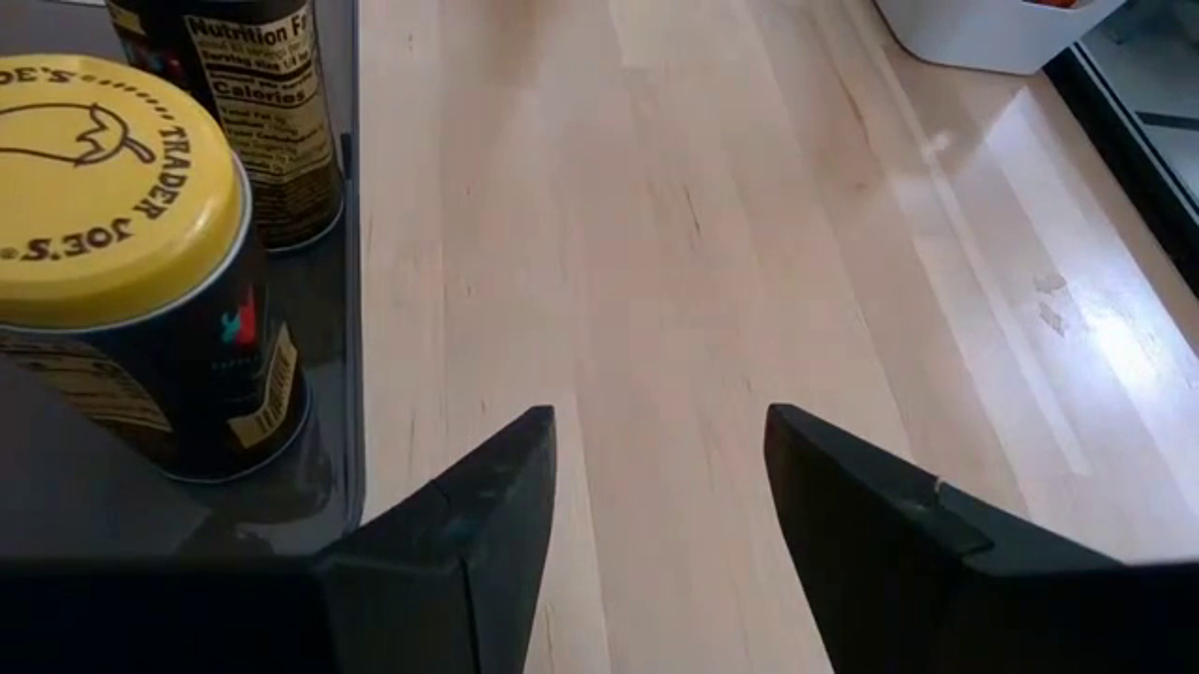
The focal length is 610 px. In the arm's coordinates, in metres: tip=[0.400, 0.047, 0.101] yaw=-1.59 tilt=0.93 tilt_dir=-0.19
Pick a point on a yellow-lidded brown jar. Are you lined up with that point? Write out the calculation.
Yellow-lidded brown jar: pixel (139, 317)
Spot straight below the gripper: (556, 556)
Offset right in the picture ≈ -0.086 m
Offset up in the picture ≈ 0.010 m
Picture right, in the arm's axes = (cos(yaw), sin(yaw)) = (cos(-1.59), sin(-1.59)) = (-0.019, -1.000)
Picture up, in the arm's axes = (-sin(yaw), cos(yaw)) = (1.000, -0.019)
Move = offset right × picture right + offset up × picture up = -0.086 × (-0.019, -1.000) + 0.010 × (1.000, -0.019) = (0.012, 0.086) m
Goal = tip + move = (0.400, 0.047) + (0.012, 0.086) = (0.412, 0.133) m
Length of the move = √(0.012² + 0.086²) = 0.087 m
Lined up (within 0.02 m)? 0.087 ≥ 0.02, so no
